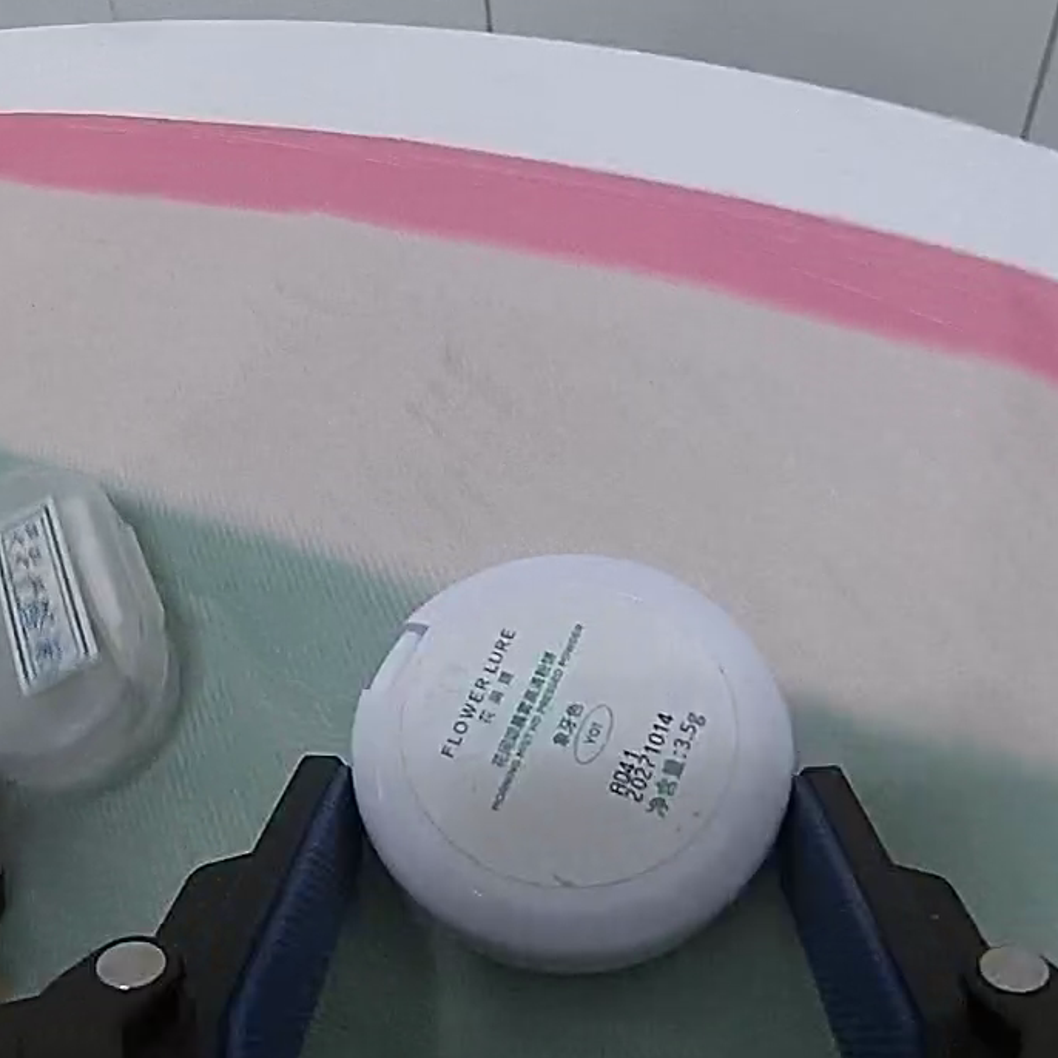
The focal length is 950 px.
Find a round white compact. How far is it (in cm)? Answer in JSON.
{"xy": [569, 739], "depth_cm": 10.5}
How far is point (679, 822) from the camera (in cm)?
9.8
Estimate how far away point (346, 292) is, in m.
0.18
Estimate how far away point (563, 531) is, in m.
0.15
